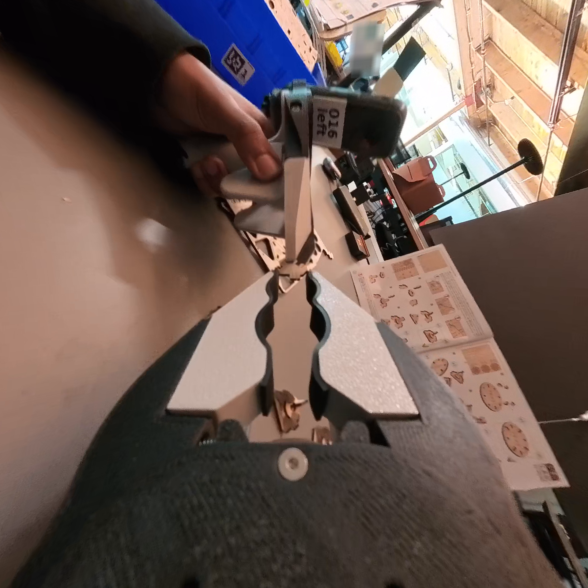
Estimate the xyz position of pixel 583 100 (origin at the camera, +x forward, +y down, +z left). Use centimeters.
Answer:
(243.6, -191.0, -286.2)

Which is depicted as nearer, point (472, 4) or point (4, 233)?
point (4, 233)

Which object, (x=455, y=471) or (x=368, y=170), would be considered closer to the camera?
(x=455, y=471)

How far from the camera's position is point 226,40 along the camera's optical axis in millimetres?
329

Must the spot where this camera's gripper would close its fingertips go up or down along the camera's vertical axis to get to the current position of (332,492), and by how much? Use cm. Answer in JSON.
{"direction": "down", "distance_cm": 5.2}

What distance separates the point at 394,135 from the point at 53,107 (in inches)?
9.66

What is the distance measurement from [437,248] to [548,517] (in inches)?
175.43

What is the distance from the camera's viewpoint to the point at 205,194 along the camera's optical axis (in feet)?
0.711

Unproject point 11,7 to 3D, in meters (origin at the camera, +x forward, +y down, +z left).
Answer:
(0.137, -0.159, 0.157)

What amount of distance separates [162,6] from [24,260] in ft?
1.271

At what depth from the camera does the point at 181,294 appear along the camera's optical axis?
0.173 m

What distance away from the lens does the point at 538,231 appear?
1.366 ft

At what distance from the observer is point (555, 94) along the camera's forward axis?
357.8cm

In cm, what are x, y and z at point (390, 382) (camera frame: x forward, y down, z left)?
(7.1, 2.5, -2.8)

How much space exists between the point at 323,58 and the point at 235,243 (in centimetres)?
117.7

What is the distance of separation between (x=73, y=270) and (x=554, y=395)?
52.8cm

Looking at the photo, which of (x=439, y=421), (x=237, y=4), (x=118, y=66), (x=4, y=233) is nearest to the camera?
(x=439, y=421)

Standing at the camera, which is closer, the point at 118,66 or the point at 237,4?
the point at 118,66

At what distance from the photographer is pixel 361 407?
0.064 m

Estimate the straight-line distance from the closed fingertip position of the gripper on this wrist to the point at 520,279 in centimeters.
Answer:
43.4

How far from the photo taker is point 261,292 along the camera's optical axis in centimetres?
11.0

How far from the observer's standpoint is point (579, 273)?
37.5cm

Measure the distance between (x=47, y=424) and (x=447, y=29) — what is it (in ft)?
25.975

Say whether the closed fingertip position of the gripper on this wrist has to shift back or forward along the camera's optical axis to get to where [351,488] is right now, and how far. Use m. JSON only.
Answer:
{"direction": "back", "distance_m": 0.106}

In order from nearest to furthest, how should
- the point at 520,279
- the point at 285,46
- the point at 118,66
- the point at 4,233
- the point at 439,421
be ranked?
1. the point at 439,421
2. the point at 4,233
3. the point at 118,66
4. the point at 285,46
5. the point at 520,279

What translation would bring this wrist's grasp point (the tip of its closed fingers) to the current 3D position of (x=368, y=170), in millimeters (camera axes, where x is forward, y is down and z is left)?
(558, -341, -215)

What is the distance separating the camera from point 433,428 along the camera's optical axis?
0.060 metres
